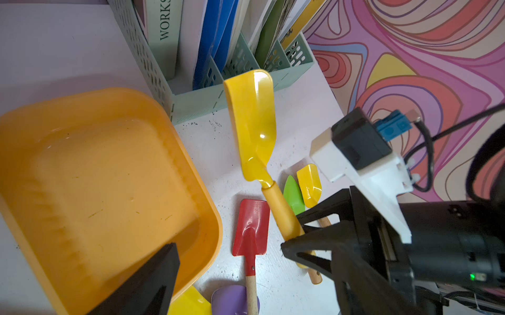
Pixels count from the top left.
Input: Determine the vertical component, in the gripper camera image, of the file organizer at x=197, y=104's offset from the gripper's pointing line. Use a full sentence.
Output: Aligning the fingers with the file organizer at x=197, y=104, as seen in the wrist camera, takes a vertical move of 0.030 m up.
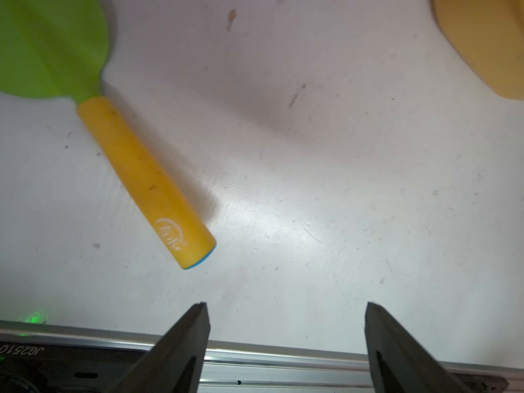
Input: Determine the vertical component, in the gripper camera image, of the shovel at x=147, y=180's offset from the gripper's pointing line. Use a full sentence.
Output: Aligning the fingers with the shovel at x=147, y=180, as seen in the wrist camera, takes a vertical move of 0.039 m up.
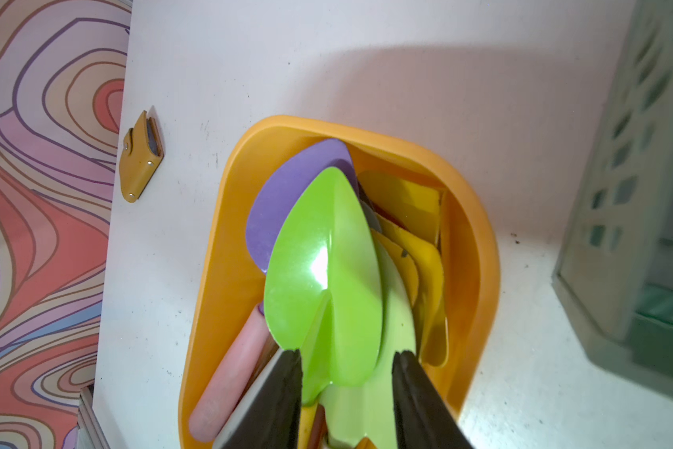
Input: Determine the vertical component, in the gripper camera image, of the storage box at x=484, y=258's offset from the gripper's pointing line. Use a full sentence.
Output: Aligning the fingers with the storage box at x=484, y=258, as seen in the wrist camera, takes a vertical move of 0.034 m up.
